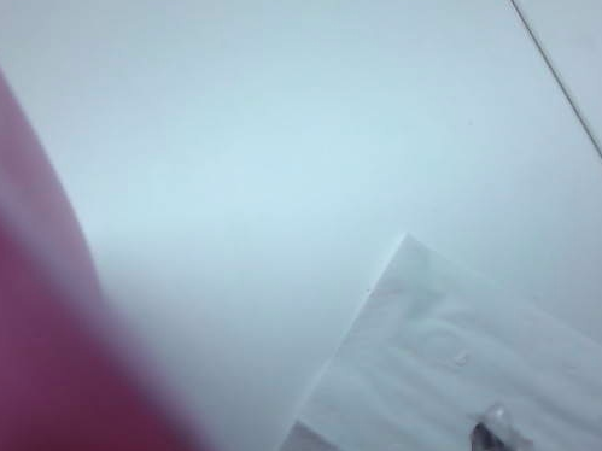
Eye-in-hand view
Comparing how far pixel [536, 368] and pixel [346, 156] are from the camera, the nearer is pixel [536, 368].
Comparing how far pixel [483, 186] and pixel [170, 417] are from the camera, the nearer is pixel [170, 417].
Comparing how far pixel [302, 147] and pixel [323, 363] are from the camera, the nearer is pixel [323, 363].
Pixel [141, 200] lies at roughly 256 mm from the camera.
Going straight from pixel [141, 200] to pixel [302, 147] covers 80 mm.
